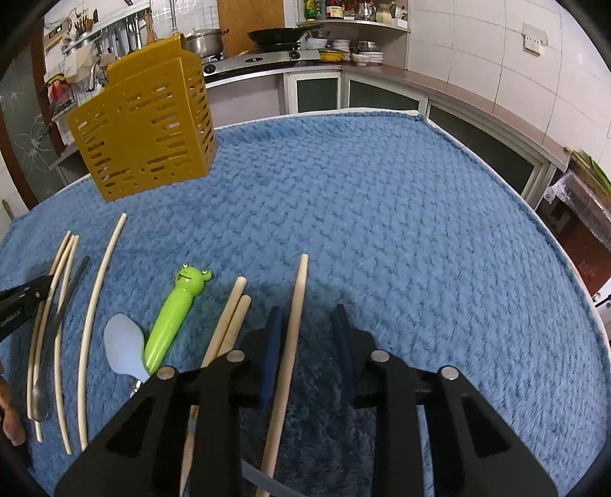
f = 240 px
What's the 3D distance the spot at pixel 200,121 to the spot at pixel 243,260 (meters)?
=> 0.164 meters
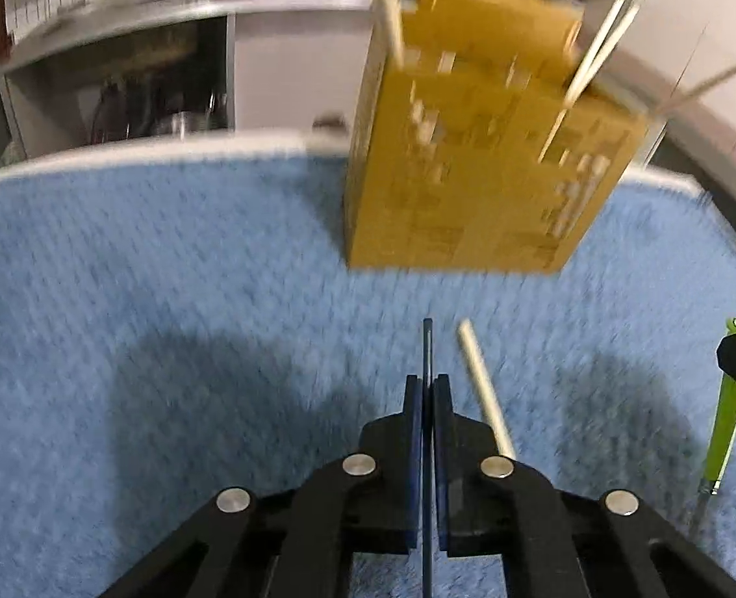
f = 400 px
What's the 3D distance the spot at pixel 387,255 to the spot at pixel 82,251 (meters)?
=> 0.204 meters
